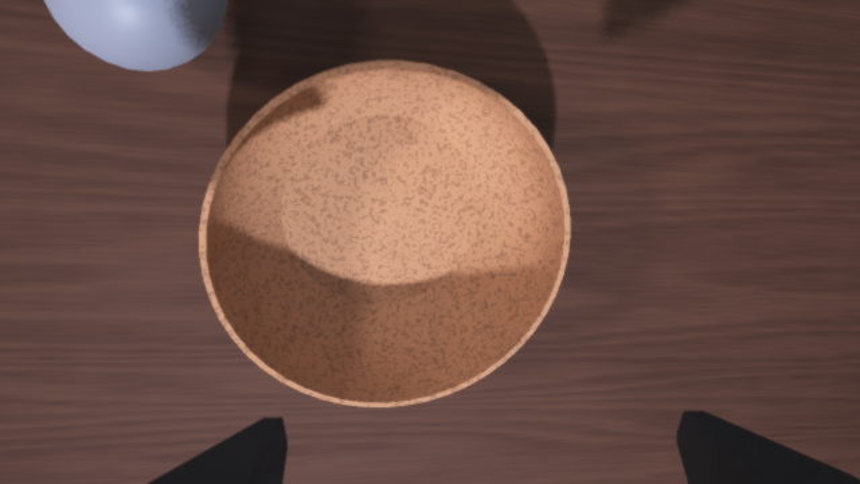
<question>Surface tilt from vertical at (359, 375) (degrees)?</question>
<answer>12°</answer>
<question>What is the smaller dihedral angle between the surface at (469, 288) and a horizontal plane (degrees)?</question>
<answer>44°</answer>
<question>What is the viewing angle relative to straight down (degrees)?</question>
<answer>24°</answer>
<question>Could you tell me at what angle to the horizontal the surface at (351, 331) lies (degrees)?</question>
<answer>47°</answer>
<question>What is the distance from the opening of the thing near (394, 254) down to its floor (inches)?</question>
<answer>1.3 inches</answer>
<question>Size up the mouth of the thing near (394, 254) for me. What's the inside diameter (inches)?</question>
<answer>3.8 inches</answer>
